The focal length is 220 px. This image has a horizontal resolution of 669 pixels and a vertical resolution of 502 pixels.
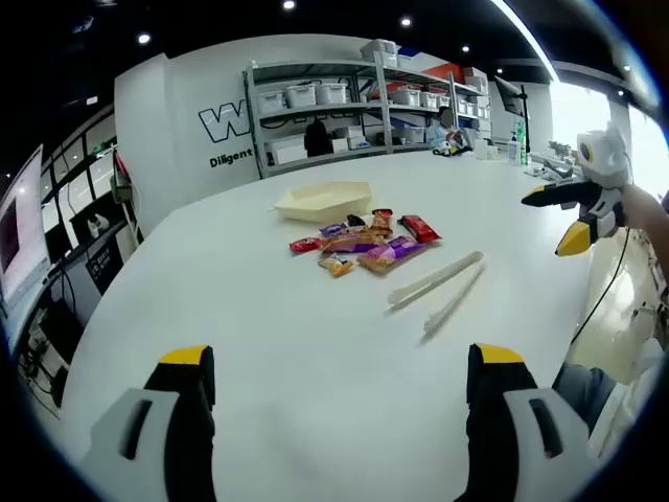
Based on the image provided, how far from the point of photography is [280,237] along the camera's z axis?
0.38 metres

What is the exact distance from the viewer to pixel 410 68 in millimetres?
2197

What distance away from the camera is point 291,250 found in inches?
12.92

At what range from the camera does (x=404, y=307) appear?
19.9 centimetres

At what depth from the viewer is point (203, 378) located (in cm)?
6.9

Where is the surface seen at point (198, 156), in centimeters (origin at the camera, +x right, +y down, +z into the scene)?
(-167.5, -113.5, 204.9)

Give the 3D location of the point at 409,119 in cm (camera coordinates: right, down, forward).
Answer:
(104.7, -197.0, 274.6)

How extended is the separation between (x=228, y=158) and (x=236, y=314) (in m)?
2.71

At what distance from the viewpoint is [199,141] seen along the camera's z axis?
78.12 inches

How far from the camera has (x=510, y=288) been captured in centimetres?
18.7

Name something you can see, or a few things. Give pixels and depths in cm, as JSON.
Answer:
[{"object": "container", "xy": [325, 200], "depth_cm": 51.7}]

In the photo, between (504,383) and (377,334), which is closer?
(504,383)

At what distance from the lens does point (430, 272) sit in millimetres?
238

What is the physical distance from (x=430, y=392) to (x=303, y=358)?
0.336 feet

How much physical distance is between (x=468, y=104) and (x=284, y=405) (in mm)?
4484

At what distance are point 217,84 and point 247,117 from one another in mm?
641

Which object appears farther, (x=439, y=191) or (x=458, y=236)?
(x=439, y=191)

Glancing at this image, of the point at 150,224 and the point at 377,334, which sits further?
the point at 150,224
